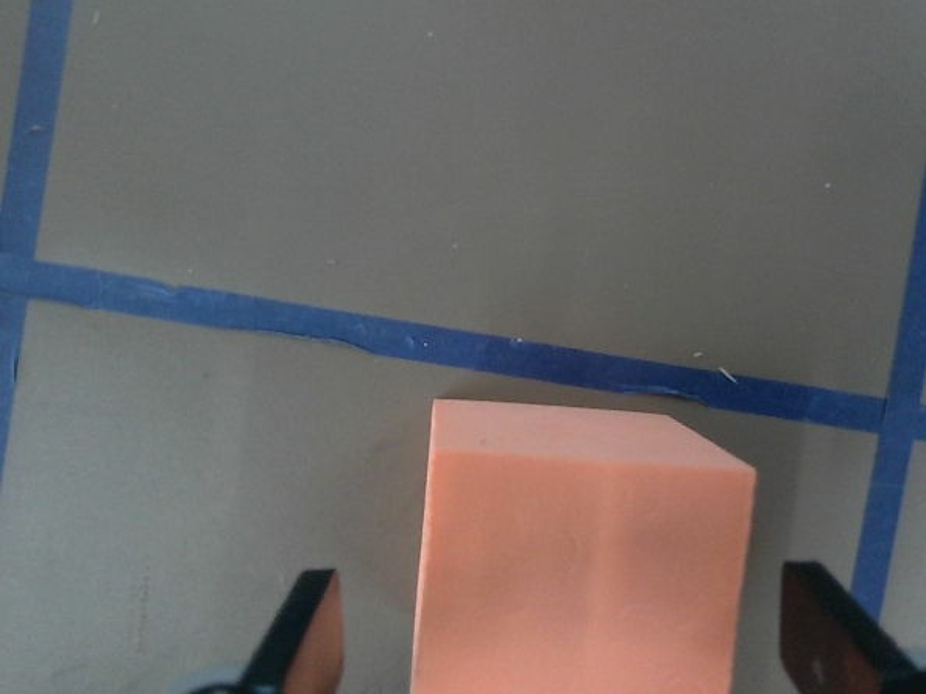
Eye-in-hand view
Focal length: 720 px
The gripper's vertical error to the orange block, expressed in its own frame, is 2.3 cm up.
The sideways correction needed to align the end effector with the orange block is 0.4 cm right.
